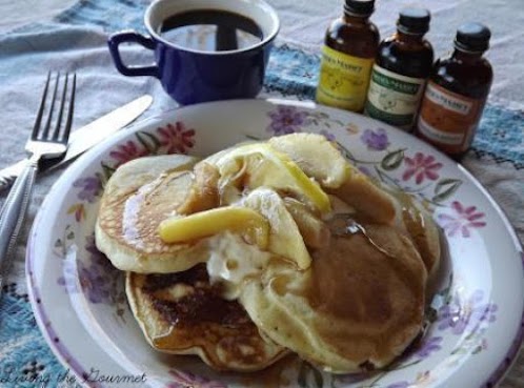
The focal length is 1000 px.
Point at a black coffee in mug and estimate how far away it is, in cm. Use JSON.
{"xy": [210, 31], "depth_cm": 78.3}
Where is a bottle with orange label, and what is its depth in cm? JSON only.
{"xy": [457, 93], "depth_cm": 71.4}
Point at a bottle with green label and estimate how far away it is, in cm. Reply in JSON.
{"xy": [401, 72], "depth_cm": 72.6}
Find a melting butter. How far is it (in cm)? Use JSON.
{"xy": [234, 262], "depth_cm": 60.2}
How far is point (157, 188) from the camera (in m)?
0.651
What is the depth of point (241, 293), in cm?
60.3
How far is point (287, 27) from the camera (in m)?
0.922
